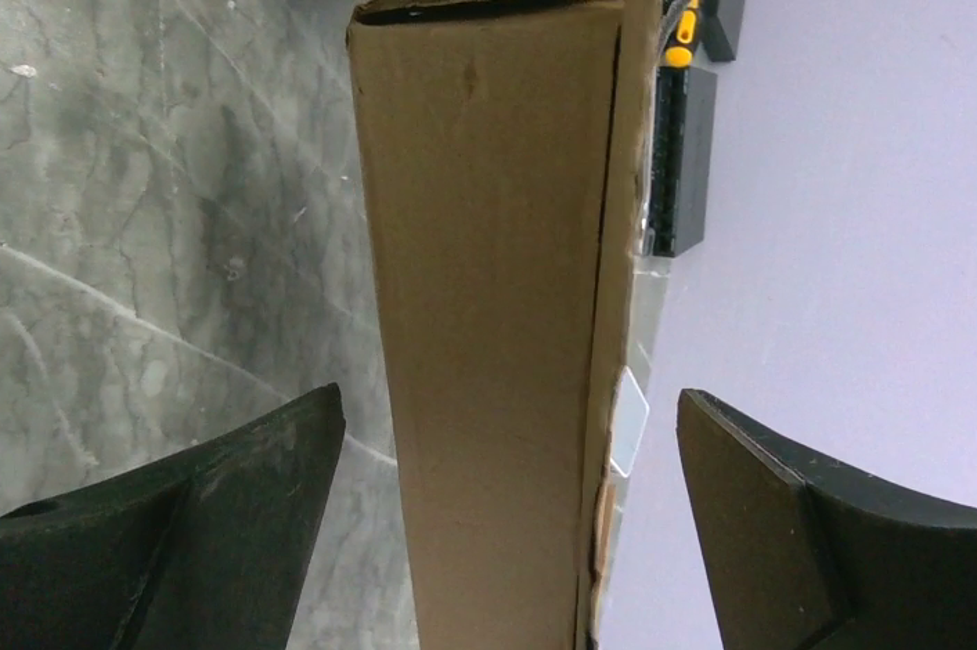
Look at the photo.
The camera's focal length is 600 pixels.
<question>How far forward is the box at (x=503, y=86), measured from the fingertips along where the gripper points in metres?</question>
<answer>0.012 metres</answer>
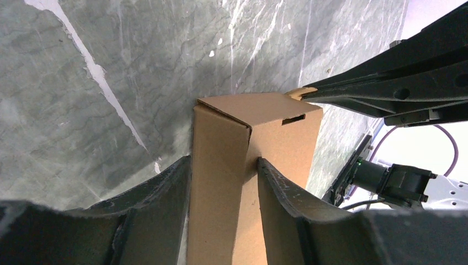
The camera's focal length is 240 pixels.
<question>How far forward is the cardboard at (x=250, y=126), measured from the fingertips along where the gripper points in metres?</question>
<answer>0.006 metres</answer>
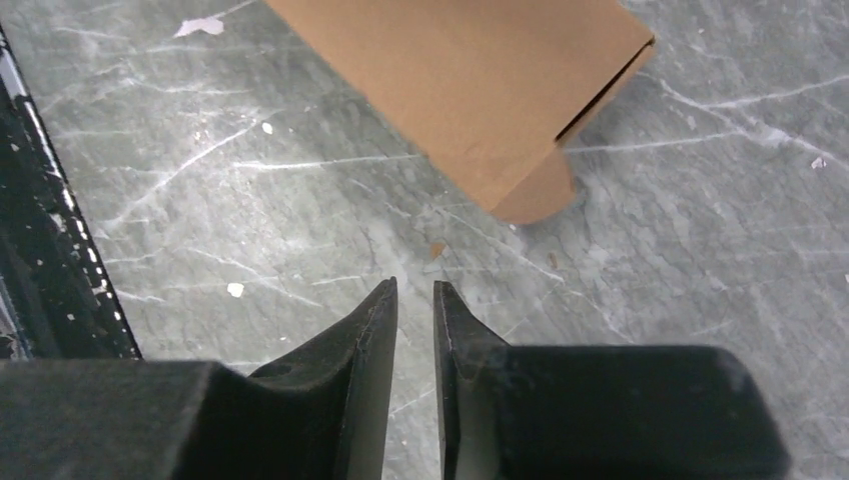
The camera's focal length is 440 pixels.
<question>How far forward is the box at (x=488, y=75), measured from the fingertips along where the gripper points in metres?</question>
<answer>0.117 metres</answer>
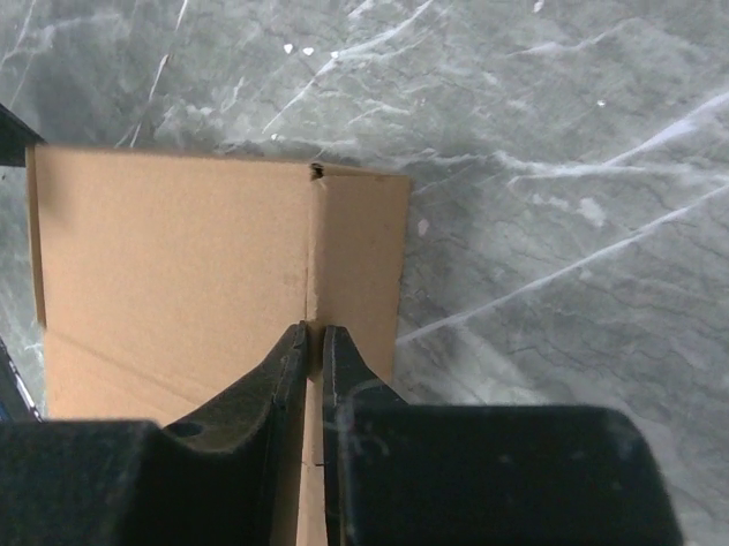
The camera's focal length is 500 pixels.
<question>How far forward is the box at (x=198, y=252), measured from the fingertips along where the gripper points in metres?</question>
<answer>0.035 metres</answer>
